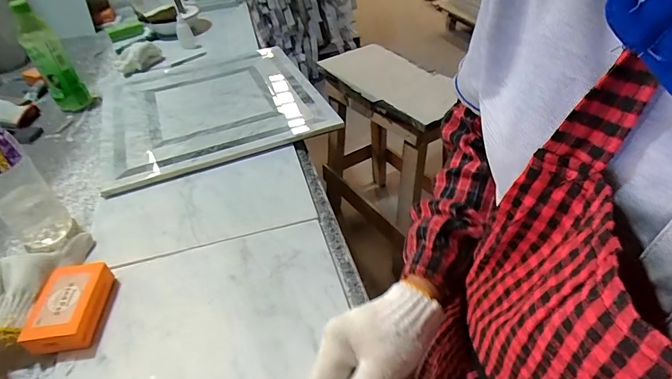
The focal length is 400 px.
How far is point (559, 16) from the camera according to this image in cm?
20.3

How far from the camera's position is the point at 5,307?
434 mm

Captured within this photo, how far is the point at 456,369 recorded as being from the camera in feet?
1.157

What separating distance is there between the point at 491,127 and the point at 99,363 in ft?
1.419

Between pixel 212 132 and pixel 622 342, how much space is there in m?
0.677

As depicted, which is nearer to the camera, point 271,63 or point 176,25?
point 271,63

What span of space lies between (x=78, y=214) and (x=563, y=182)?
2.141ft

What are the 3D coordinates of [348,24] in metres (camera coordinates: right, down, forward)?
(0.071, -0.958, 2.346)

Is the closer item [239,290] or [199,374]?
[199,374]

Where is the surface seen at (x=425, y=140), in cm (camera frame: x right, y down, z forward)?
(24.3, -13.3, 109.0)

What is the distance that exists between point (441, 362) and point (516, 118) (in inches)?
10.14

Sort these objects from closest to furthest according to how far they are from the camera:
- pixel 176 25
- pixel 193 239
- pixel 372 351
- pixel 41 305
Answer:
pixel 372 351 < pixel 41 305 < pixel 193 239 < pixel 176 25

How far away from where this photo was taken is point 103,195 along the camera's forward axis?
0.615m

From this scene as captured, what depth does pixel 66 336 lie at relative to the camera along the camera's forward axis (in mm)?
406

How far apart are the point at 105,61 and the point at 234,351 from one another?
1.139m

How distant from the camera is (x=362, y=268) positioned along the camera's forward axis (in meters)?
1.381

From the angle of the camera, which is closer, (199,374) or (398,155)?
(199,374)

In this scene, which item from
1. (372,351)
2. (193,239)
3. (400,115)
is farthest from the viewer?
(400,115)

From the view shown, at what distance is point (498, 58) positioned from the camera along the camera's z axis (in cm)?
24.6

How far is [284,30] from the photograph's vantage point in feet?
7.644

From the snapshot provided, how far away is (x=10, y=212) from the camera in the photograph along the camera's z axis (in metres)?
0.534

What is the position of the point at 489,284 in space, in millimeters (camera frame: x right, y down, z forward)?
(104, 64, 273)

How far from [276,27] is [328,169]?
3.774 feet
